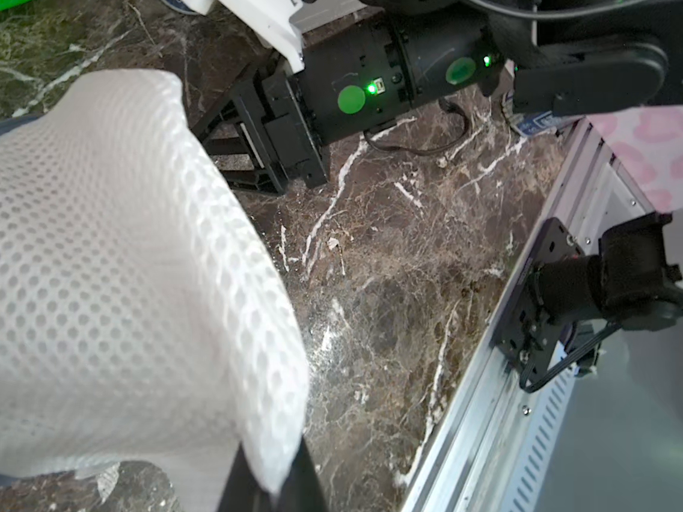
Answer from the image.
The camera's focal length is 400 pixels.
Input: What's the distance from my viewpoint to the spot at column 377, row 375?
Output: 378 millimeters
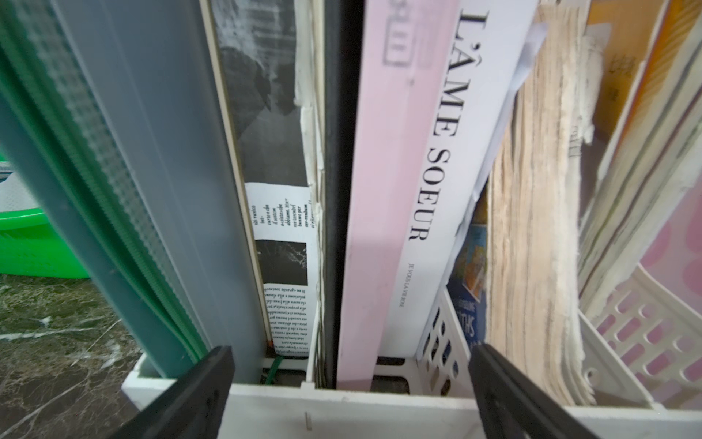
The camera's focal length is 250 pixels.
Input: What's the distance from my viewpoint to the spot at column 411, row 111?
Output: 67 millimeters
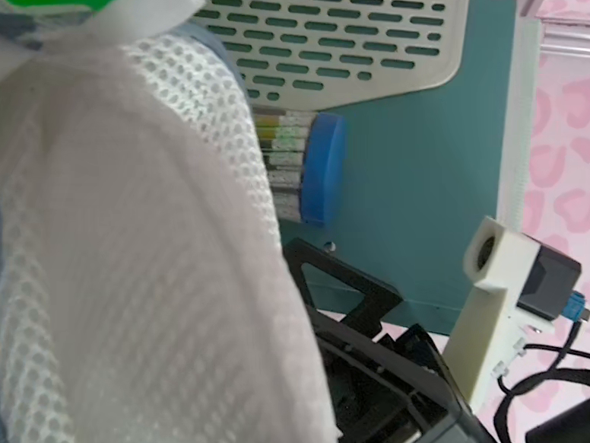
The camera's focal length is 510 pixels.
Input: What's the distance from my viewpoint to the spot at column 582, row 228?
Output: 702 millimeters
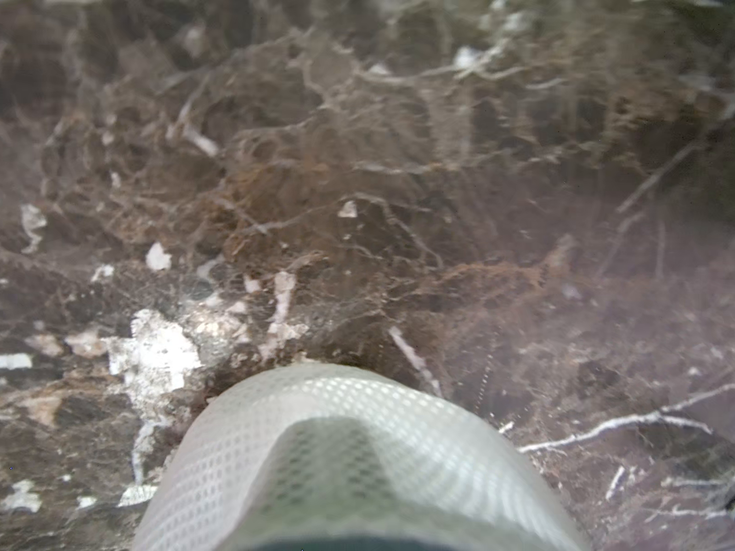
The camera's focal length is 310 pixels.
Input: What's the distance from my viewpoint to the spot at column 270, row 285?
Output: 118 millimeters
